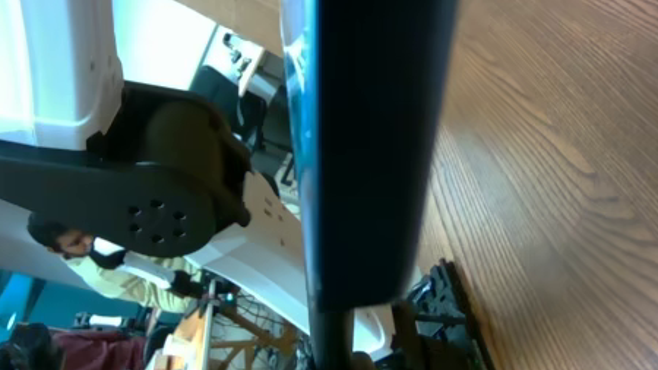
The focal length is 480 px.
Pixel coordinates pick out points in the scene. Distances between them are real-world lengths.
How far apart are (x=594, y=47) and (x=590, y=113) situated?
8.5cm

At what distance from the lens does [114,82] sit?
0.881 ft

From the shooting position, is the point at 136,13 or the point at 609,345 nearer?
the point at 609,345

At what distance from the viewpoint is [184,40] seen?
10.392 feet

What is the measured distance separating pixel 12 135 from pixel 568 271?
0.45m

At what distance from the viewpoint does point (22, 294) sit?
3.78m

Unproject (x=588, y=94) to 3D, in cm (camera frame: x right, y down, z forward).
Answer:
(27.8, -9.7, 50.0)

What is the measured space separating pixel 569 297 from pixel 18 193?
0.44m

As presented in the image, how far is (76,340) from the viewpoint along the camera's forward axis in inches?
83.45

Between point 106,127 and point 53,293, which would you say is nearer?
point 106,127

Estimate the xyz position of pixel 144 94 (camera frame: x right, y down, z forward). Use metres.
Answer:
(-0.110, -0.054, 0.287)

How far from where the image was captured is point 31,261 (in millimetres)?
3864

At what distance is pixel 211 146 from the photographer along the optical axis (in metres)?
0.29

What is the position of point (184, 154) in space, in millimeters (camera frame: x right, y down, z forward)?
(-80, -17, 268)

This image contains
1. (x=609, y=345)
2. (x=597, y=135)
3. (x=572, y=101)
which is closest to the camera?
(x=609, y=345)

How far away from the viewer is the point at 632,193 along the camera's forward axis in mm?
413

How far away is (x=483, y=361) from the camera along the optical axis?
485mm

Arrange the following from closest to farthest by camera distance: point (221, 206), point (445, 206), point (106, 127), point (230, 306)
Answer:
point (106, 127), point (221, 206), point (445, 206), point (230, 306)

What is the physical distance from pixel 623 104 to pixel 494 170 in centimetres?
16.5

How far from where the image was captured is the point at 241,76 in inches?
129.49

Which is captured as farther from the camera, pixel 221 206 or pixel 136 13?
pixel 136 13

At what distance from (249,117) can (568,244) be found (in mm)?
3066

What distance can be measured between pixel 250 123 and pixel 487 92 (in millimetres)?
2839
